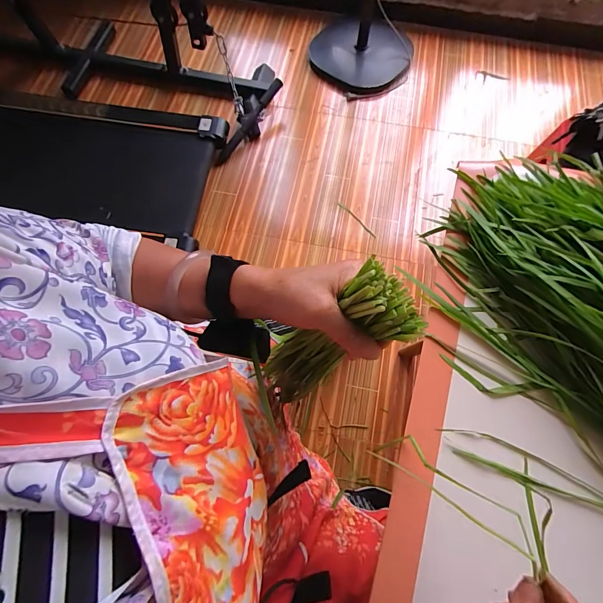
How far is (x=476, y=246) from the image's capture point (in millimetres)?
407

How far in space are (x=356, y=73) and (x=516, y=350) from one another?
1.536m

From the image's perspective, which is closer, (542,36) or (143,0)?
(143,0)

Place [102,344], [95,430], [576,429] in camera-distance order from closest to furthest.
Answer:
1. [95,430]
2. [102,344]
3. [576,429]

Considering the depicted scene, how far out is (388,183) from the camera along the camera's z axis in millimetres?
1337

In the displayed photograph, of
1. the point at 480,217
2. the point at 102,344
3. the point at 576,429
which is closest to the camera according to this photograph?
the point at 102,344

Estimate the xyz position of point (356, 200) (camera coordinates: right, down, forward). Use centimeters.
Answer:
(20.2, -37.0, 128.9)

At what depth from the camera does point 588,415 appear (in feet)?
1.141

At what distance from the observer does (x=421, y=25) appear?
5.451ft

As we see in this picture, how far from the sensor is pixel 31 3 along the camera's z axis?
4.467ft

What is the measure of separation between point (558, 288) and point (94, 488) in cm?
41.6

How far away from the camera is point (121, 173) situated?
1.327 m

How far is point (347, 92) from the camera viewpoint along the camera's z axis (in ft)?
4.787

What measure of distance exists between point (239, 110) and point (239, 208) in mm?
400

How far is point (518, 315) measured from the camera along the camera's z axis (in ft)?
1.225

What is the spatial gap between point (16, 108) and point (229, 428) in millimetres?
1614

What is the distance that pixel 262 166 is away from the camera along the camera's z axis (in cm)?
132.5

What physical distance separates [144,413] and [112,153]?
1.390 m

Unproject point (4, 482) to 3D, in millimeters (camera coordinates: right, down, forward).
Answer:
(-135, 82, 159)

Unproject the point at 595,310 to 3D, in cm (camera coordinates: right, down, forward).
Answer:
(28.1, 0.9, 33.5)

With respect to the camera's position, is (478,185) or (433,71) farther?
(433,71)

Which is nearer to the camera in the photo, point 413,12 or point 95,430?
point 95,430

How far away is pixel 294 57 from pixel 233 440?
1.731 meters
